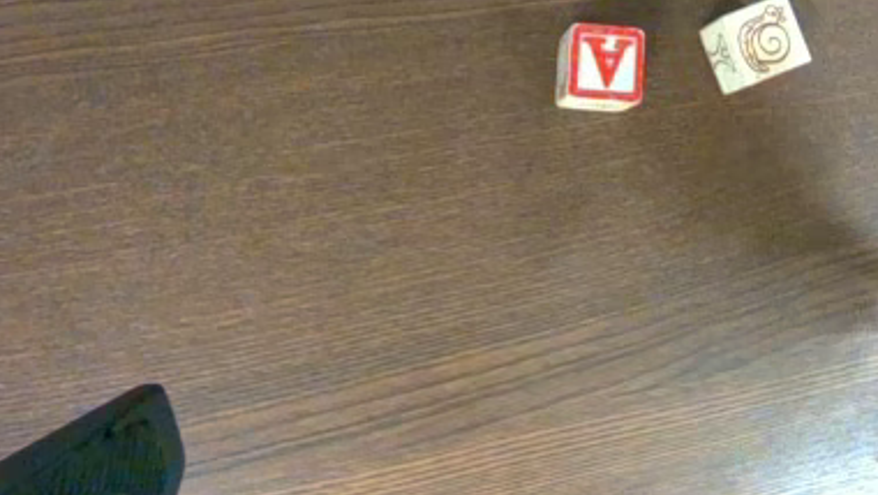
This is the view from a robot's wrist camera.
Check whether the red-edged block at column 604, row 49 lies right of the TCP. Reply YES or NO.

YES

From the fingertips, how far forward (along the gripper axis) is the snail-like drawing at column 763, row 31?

8.9in

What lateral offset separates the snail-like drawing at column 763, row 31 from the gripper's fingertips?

right by 3.4in

